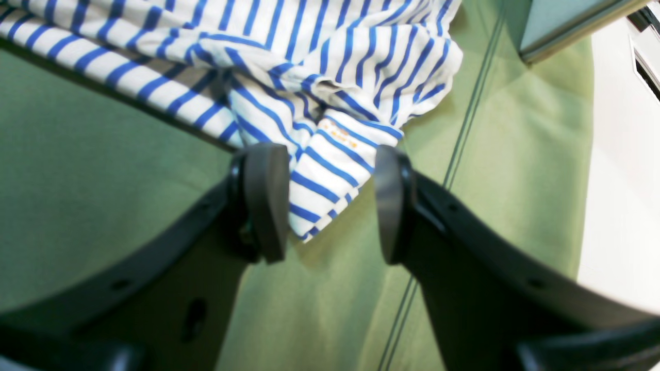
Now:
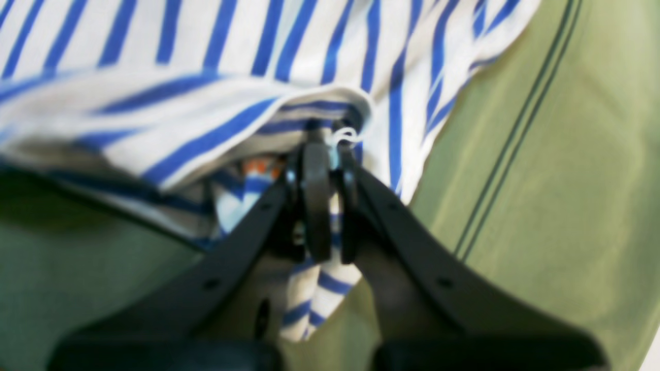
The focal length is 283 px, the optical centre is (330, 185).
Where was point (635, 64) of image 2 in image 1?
[491, 210]
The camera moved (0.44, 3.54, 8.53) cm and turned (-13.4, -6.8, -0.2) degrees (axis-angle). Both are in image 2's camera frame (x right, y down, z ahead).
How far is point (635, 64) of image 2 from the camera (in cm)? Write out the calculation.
In image 1: (491, 210)
Lens distortion: too large to triangulate
Depth ≈ 16.5 cm
